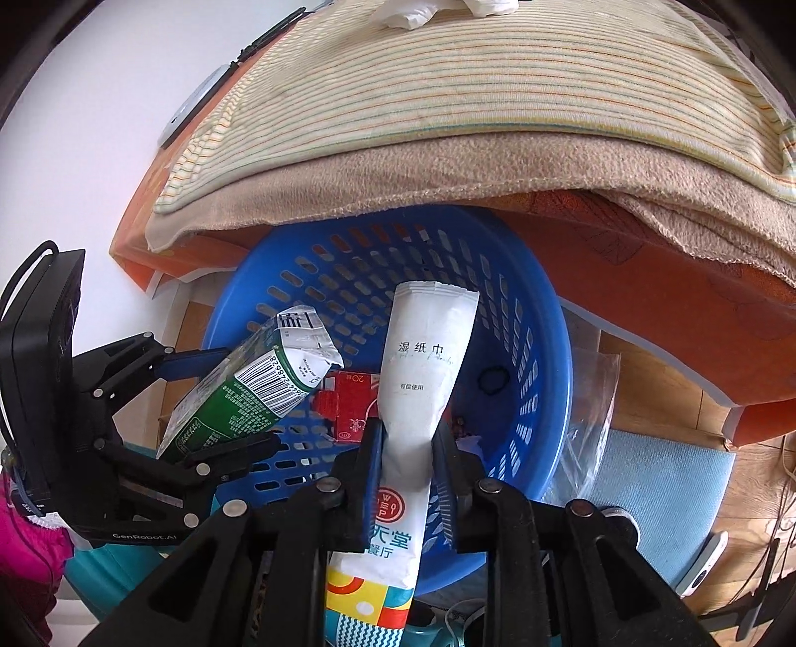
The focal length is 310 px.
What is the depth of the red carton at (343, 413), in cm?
33.2
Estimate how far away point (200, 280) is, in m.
0.712
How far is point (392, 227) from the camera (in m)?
0.207
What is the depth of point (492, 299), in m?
0.219
